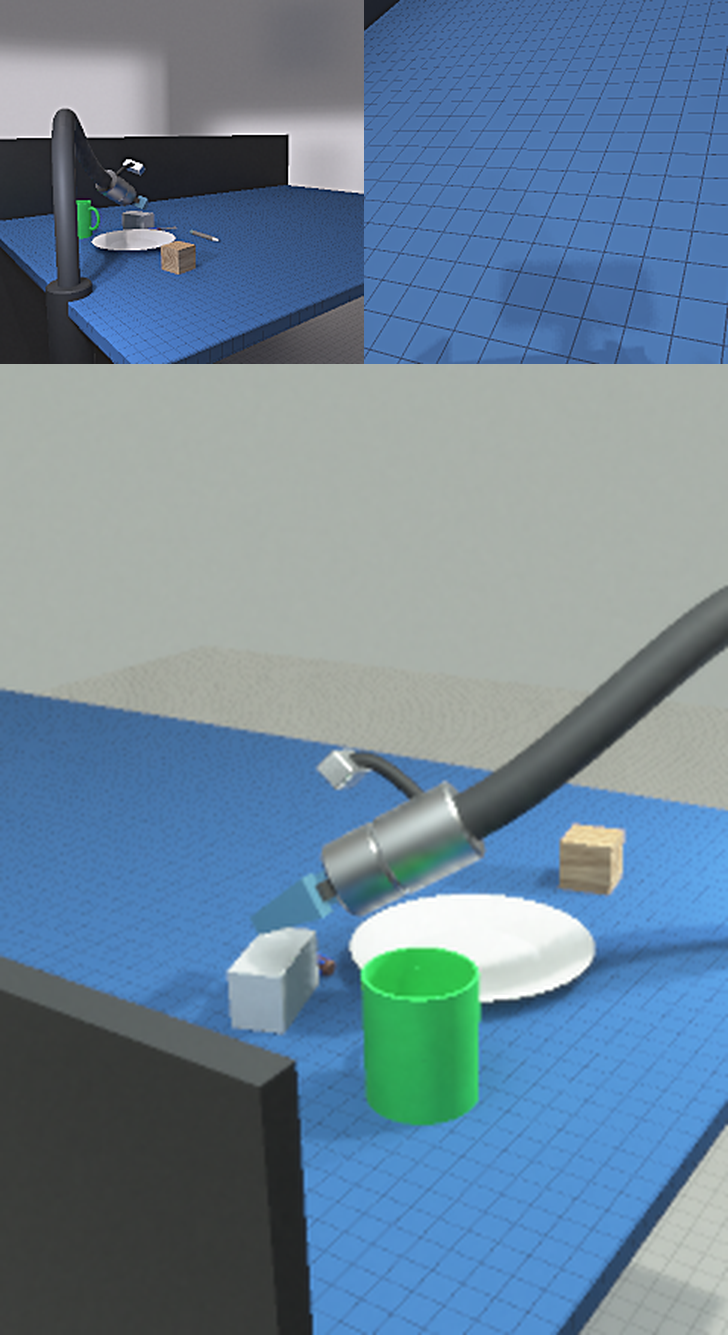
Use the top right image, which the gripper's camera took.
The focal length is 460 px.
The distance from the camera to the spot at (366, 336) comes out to 260mm.
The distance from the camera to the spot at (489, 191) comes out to 335mm.
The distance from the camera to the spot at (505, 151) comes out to 368mm.
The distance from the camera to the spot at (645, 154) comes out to 326mm.
